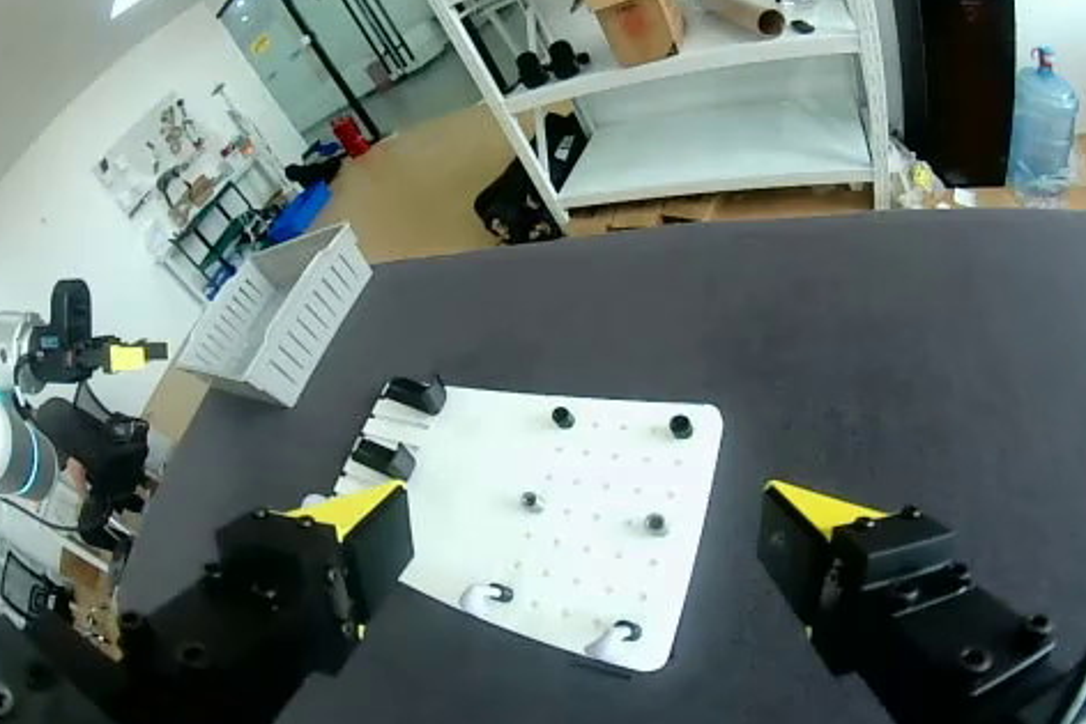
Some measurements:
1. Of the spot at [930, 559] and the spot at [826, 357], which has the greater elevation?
spot at [930, 559]
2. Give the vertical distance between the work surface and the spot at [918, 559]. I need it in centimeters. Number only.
17.3
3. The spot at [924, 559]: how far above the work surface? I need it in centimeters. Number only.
17.2
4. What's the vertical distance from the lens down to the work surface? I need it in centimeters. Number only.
26.0
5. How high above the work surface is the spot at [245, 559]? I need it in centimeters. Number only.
21.9
